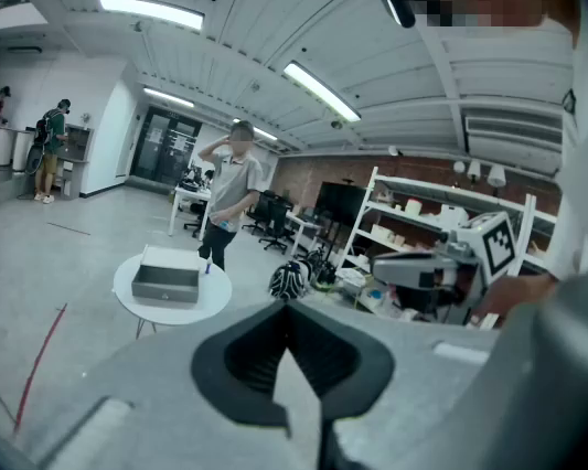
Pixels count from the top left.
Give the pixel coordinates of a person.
(230, 189)

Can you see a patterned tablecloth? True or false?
false

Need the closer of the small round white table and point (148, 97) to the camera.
the small round white table

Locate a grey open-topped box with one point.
(168, 281)

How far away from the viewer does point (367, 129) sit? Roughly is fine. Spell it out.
two hundred seventy-six centimetres

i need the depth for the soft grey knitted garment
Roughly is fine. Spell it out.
not visible

